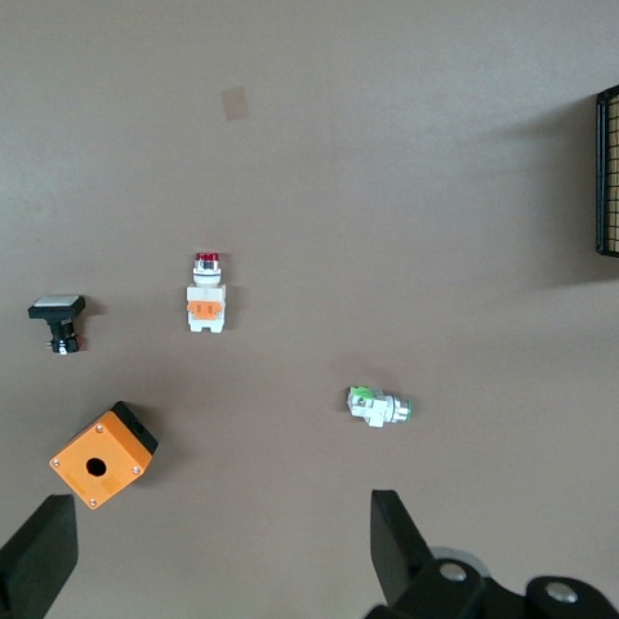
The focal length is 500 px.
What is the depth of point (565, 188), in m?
0.50
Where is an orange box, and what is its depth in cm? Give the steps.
Position in the image: (108, 454)
Opposite edges: (72, 488), (142, 426)
Size in pixels = sqrt((142 - 72)**2 + (488 - 426)**2) = 94 px
True size ~ 9.7 cm
Distance = focal length * true size / size in pixels = 500 * 9.7 / 94 = 51.6 cm
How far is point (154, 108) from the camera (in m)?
0.50
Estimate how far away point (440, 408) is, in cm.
55.6
